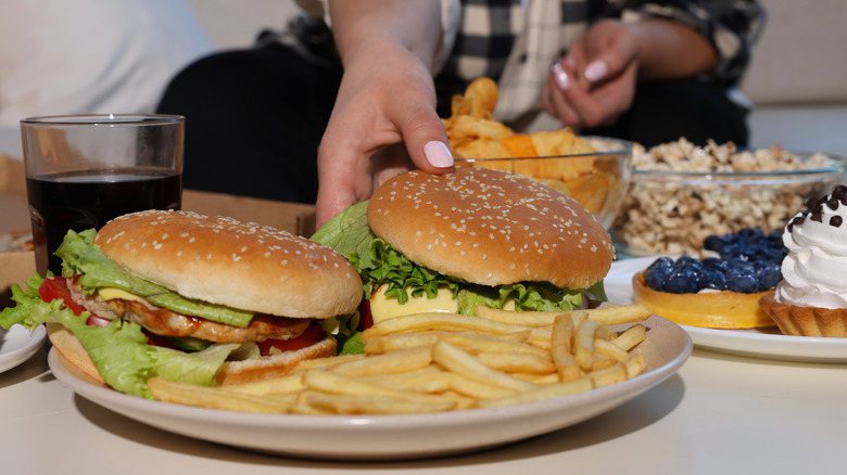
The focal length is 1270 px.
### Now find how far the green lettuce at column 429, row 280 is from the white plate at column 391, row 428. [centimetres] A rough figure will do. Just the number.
16

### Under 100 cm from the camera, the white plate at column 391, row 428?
yes

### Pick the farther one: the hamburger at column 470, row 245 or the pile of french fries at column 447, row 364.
hamburger

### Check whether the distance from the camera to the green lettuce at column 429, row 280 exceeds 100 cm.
no

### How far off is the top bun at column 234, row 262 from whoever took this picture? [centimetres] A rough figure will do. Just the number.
52

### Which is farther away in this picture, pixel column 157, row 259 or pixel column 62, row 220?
pixel column 62, row 220

